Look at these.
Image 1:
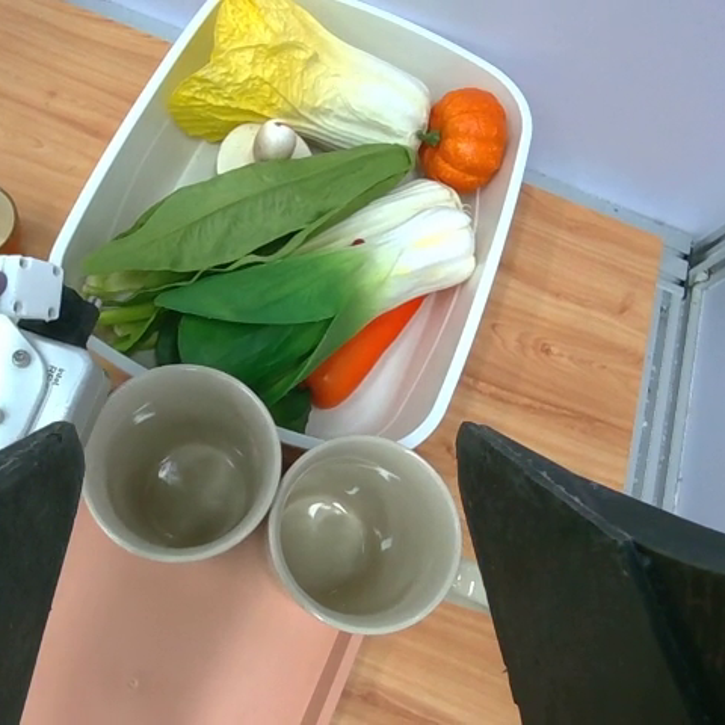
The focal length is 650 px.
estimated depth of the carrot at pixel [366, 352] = 18.2 inches
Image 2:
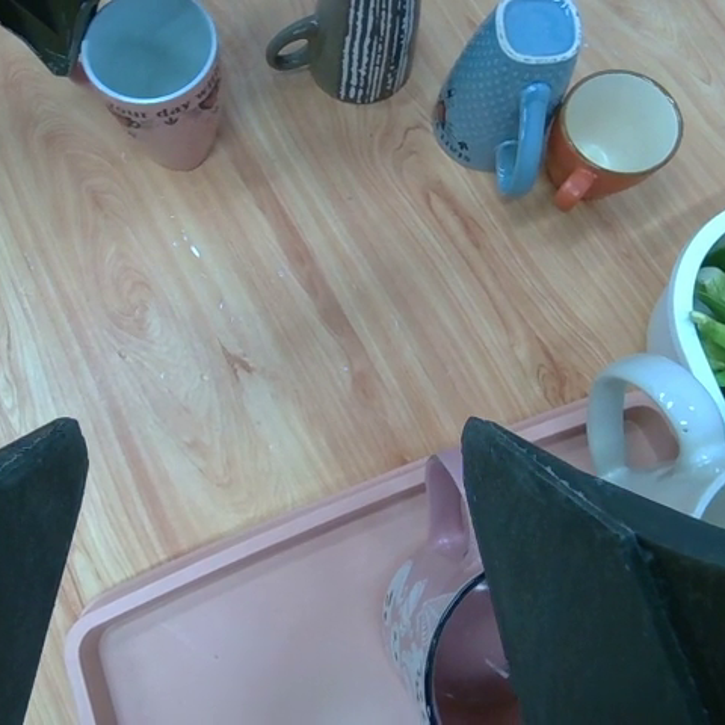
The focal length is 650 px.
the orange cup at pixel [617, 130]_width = 2.9 inches
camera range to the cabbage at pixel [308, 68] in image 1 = 19.0 inches
